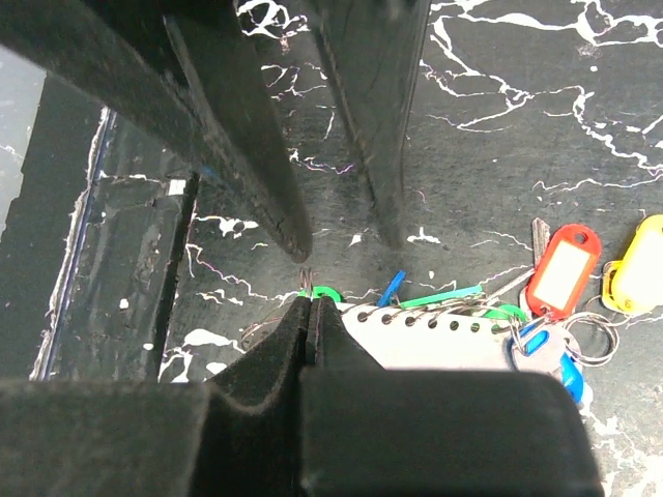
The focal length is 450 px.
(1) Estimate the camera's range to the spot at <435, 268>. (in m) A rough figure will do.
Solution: Roughly 0.23 m from the viewpoint.
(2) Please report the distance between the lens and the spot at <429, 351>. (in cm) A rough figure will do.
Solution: About 19 cm from the camera.
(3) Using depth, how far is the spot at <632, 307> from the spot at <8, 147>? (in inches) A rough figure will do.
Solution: I'd say 15 in.
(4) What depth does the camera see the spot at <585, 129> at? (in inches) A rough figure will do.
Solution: About 9 in from the camera.
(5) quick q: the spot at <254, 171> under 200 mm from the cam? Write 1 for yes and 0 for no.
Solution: 1
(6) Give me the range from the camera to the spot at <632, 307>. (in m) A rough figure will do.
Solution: Around 0.20 m.
